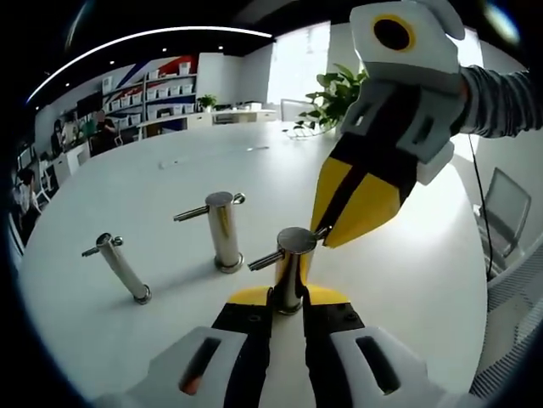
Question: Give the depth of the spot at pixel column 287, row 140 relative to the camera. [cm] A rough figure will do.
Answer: 59 centimeters or so.

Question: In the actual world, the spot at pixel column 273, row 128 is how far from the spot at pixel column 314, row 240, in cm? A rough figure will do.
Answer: Somewhere around 84 centimeters.

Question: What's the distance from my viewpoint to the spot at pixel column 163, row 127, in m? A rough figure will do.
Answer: About 3.53 meters.

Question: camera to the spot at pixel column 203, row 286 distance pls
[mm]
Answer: It's roughly 123 millimeters from the lens.

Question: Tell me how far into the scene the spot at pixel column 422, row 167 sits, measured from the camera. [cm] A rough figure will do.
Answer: I'd estimate 7 centimeters.

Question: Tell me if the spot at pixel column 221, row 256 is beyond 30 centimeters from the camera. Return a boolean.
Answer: False

